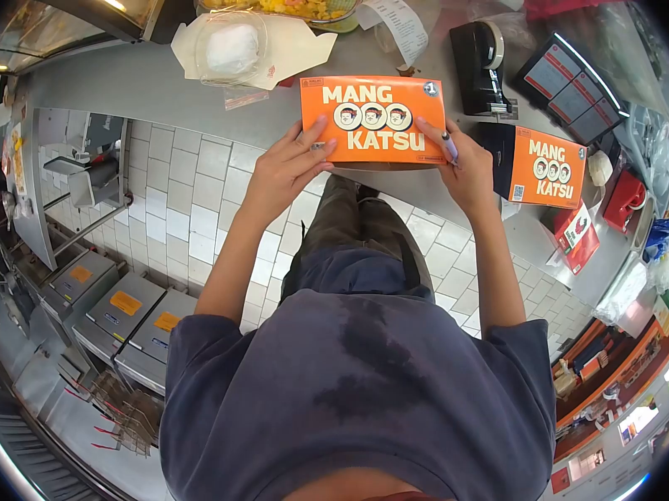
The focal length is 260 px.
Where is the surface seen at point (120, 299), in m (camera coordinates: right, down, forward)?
(-1.491, 0.353, 1.319)

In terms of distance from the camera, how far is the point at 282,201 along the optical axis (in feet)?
0.987

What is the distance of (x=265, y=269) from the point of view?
1626mm

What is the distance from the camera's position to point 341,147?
0.943 ft

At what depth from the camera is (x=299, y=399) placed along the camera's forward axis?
188 mm

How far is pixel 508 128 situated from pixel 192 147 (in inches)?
57.94

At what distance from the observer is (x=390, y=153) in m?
0.279

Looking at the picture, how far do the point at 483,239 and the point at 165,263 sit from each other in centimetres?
204.0

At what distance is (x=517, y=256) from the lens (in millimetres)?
480

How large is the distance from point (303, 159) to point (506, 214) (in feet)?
1.353

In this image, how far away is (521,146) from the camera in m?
0.265

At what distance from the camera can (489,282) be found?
1.024ft

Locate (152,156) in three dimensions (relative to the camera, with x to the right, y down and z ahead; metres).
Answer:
(-1.141, -0.588, 1.245)

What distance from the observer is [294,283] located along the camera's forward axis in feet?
1.792

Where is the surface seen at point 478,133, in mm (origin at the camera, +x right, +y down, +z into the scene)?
(252, -202, 363)

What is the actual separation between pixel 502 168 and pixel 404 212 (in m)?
1.063

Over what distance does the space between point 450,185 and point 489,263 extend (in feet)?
0.407

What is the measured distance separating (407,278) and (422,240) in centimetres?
102.2
